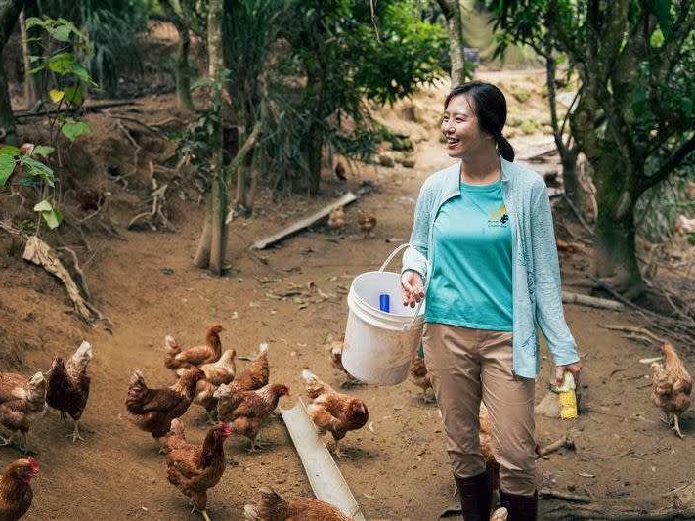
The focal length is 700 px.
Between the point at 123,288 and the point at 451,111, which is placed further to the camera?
the point at 123,288

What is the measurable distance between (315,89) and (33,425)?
9.29 meters

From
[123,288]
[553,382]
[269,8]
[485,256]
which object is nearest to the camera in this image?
[485,256]

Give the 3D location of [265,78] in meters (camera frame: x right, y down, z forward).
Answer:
(-1.42, -3.14, 11.99)

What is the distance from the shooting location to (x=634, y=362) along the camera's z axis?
282 inches

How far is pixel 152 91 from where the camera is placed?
15038mm

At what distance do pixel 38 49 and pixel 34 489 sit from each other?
9.91 meters

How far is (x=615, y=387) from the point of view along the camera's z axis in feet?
21.8

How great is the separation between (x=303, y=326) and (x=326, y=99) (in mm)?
6443

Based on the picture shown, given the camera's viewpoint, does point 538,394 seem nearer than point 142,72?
Yes

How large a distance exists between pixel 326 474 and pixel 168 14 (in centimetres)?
856

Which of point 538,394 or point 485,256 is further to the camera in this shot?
point 538,394

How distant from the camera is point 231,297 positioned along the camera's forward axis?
336 inches

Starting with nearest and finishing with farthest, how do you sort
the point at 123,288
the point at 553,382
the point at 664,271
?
the point at 553,382
the point at 123,288
the point at 664,271

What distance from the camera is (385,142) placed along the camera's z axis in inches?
739

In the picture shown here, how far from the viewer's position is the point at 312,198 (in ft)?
44.3

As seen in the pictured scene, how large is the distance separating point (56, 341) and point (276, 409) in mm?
2076

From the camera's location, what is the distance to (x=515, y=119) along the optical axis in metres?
23.4

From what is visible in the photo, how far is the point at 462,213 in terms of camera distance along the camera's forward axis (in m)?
3.37

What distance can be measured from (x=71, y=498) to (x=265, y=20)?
8.76 meters

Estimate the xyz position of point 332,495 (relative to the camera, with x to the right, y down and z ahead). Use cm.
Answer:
(-10, 156, 463)

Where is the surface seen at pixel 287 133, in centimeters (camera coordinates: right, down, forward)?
(-107, -229, 1252)

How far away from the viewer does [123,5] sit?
45.6 feet
